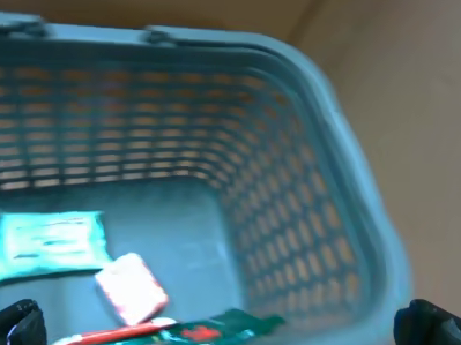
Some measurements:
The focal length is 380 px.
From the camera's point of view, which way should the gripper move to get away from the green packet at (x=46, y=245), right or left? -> right
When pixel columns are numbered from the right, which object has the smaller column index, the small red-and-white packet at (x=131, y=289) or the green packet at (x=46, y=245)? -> the small red-and-white packet
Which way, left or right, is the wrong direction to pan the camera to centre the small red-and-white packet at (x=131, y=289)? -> right
